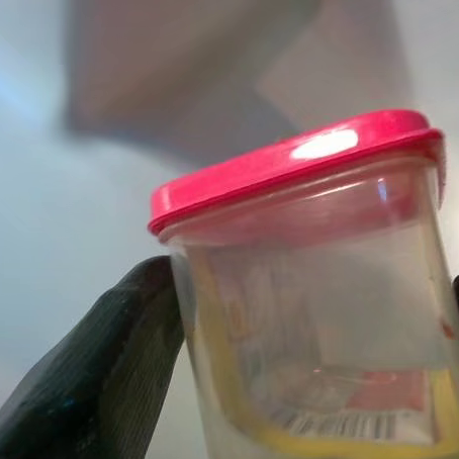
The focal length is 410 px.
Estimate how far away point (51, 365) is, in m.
0.06
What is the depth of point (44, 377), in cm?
5.9
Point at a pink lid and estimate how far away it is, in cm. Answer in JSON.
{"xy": [337, 147], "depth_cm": 7.1}
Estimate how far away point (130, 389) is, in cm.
6.7
